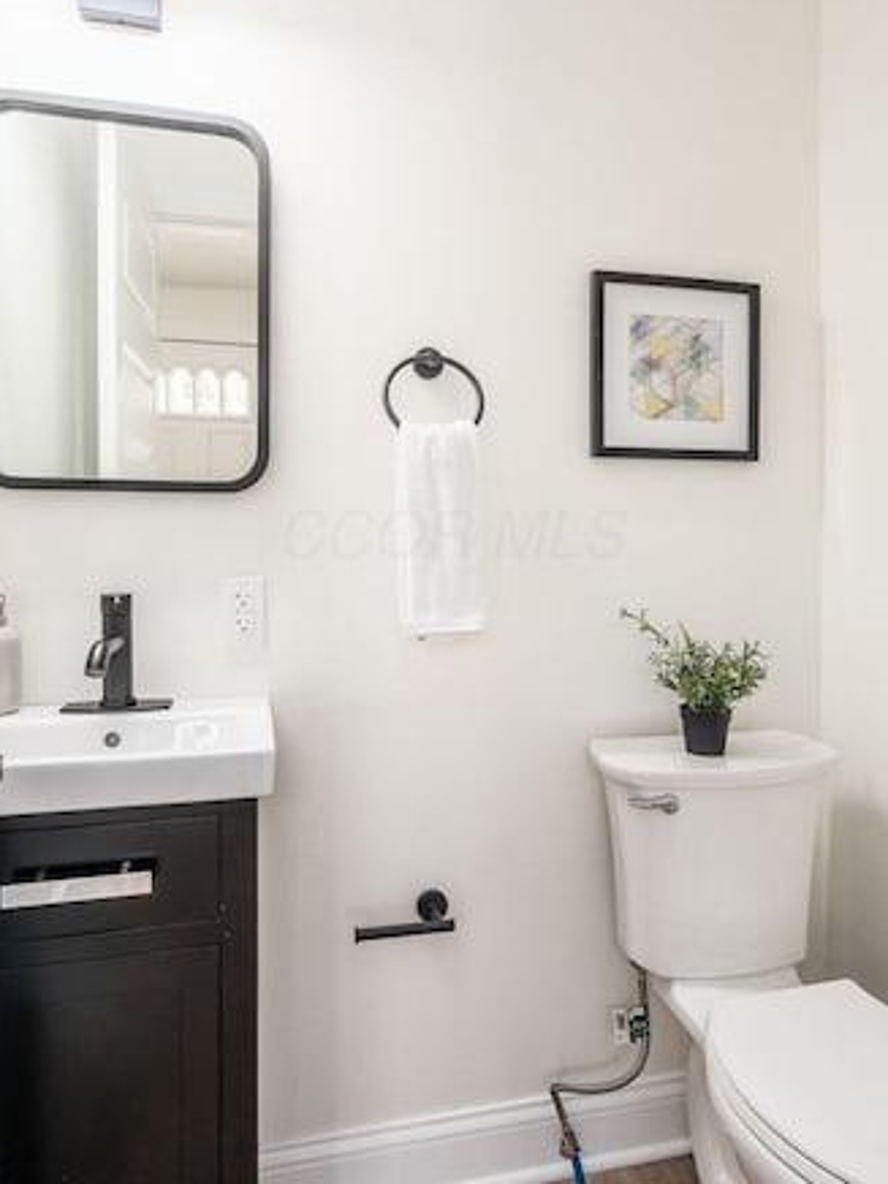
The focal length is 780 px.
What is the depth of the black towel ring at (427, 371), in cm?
151.7
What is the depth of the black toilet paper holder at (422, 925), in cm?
148.4
